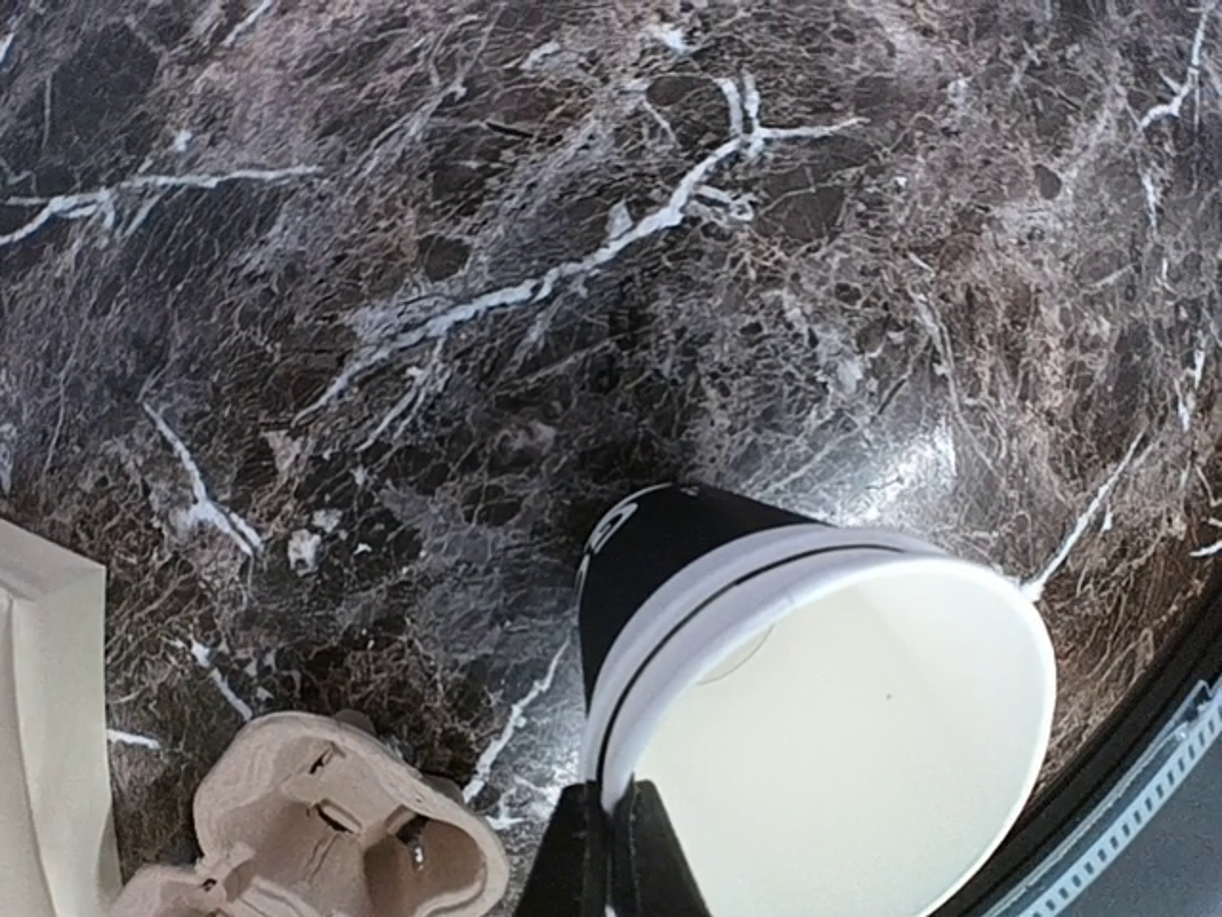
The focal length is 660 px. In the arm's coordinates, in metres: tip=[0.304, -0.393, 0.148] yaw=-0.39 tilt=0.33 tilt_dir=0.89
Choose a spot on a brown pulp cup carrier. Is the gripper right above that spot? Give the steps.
Brown pulp cup carrier: at (316, 826)
Spot straight below the gripper: (570, 583)
Error right in the picture: about -0.107 m
Error up in the picture: about -0.101 m
Picture right, in the arm's axes = (cos(yaw), sin(yaw)) = (cos(-0.39), sin(-0.39)) = (0.925, -0.380)
Picture up, in the arm's axes = (-sin(yaw), cos(yaw)) = (0.380, 0.925)
Move = error right * picture right + error up * picture up = -0.107 * (0.925, -0.380) + (-0.101) * (0.380, 0.925) = (-0.137, -0.053) m
Target = tip + move = (0.304, -0.393) + (-0.137, -0.053) = (0.167, -0.446) m
Length of the move = sqrt((-0.137)^2 + (-0.053)^2) = 0.147 m
Lined up (within 0.02 m)? 0.147 >= 0.02, so no
